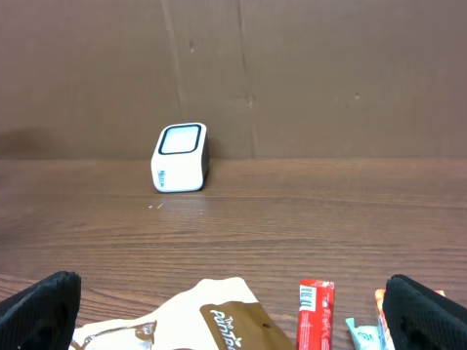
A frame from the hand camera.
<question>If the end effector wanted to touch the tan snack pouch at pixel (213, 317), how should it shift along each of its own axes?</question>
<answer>left 1.8 cm, down 15.8 cm and forward 12.6 cm</answer>
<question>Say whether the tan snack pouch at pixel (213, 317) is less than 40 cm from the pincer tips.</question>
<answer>yes</answer>
